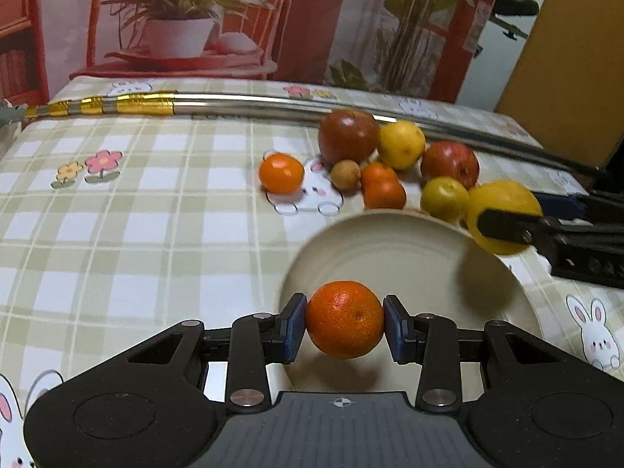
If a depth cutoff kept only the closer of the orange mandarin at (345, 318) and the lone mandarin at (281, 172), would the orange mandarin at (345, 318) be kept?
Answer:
Yes.
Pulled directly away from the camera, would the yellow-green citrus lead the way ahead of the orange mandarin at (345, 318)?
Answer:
Yes.
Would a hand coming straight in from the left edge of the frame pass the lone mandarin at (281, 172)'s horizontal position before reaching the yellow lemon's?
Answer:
Yes.
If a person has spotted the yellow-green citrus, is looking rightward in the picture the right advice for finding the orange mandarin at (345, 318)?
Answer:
No.
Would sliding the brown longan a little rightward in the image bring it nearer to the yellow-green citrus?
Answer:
Yes.
